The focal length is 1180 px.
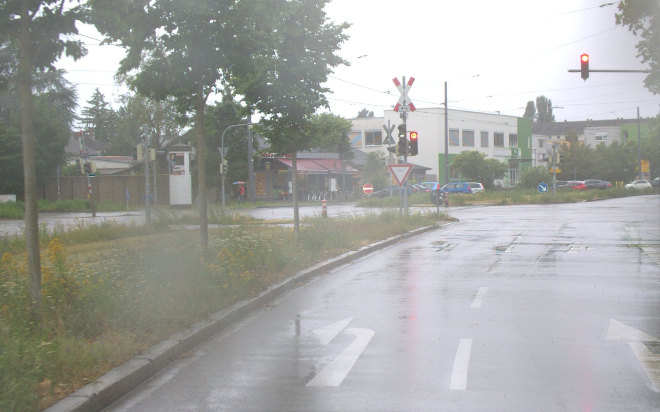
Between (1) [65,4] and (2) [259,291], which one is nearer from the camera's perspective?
(1) [65,4]

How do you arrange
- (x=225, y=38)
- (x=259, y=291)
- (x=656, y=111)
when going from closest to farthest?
(x=259, y=291), (x=225, y=38), (x=656, y=111)

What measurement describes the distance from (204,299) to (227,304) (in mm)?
1728

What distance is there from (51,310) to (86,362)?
192 centimetres

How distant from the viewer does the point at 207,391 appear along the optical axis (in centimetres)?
869

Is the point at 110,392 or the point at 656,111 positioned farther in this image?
the point at 656,111

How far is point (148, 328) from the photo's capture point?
10.4 metres

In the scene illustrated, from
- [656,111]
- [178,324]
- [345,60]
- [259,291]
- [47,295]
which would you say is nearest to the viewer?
[47,295]

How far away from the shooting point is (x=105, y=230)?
34221mm

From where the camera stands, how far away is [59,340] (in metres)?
9.44

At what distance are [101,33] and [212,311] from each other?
3237 millimetres

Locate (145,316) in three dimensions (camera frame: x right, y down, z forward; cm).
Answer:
(-171, 107, 1105)

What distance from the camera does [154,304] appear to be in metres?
11.0

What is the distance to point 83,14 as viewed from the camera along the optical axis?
34.0 feet

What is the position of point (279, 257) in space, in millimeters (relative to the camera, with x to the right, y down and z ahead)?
(-764, 871, 18590)

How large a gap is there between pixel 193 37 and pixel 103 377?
9141 millimetres

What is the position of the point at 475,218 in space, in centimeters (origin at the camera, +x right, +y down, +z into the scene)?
(548, 63, 4362)

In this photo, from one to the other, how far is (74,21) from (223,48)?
6.73 metres

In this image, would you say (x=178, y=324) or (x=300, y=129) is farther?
(x=300, y=129)

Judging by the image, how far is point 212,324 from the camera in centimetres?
1203

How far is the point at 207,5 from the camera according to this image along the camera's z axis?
52.9ft

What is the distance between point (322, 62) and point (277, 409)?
53.0 feet

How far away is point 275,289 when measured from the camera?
15.3 m
